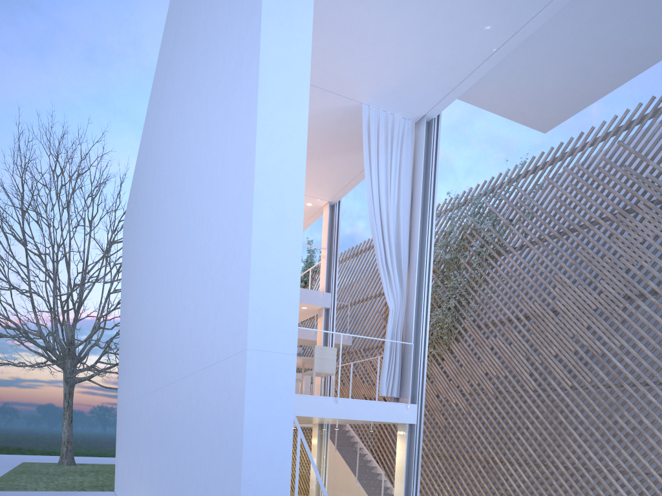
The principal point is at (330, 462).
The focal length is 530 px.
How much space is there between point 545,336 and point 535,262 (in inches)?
31.4

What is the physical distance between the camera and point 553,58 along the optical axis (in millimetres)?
3918

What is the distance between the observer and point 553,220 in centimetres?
533

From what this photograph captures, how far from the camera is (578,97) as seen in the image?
171 inches

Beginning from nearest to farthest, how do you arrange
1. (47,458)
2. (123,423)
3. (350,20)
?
(350,20)
(123,423)
(47,458)

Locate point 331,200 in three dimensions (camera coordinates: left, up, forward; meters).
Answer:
(0.00, 2.93, 5.96)

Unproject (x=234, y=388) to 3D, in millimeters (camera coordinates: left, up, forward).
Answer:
(367, 280, 2034)

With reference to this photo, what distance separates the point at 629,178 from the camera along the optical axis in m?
4.69

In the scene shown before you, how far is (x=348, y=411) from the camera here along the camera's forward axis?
419 centimetres

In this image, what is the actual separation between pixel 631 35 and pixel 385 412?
3.09 metres

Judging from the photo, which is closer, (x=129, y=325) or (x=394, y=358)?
(x=394, y=358)

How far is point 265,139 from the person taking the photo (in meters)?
1.88

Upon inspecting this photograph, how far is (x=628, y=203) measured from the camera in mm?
4695

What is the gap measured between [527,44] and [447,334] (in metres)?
3.15

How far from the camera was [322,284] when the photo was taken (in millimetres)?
6107

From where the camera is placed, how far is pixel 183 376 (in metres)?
3.09

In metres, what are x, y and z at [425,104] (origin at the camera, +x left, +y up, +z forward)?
(-0.75, 2.81, 4.19)

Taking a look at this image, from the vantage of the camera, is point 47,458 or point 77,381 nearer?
point 77,381

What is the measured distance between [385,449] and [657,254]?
3.89 metres

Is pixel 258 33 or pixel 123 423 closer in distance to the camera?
pixel 258 33

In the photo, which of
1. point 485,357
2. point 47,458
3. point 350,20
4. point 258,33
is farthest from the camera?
point 47,458

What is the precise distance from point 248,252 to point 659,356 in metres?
4.03

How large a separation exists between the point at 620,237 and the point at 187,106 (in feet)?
12.4
